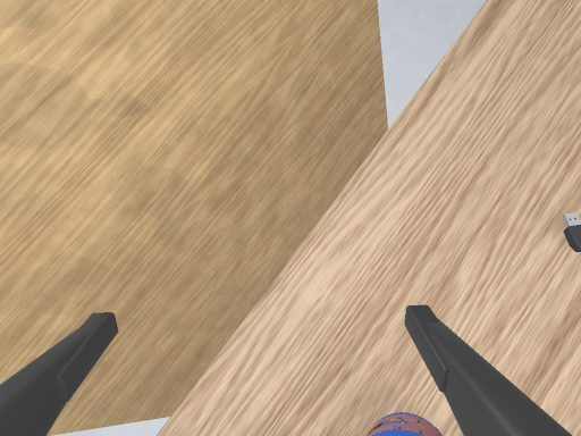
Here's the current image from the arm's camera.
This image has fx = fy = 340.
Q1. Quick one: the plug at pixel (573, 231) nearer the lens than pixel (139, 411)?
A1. yes

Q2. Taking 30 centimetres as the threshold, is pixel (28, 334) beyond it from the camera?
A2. yes

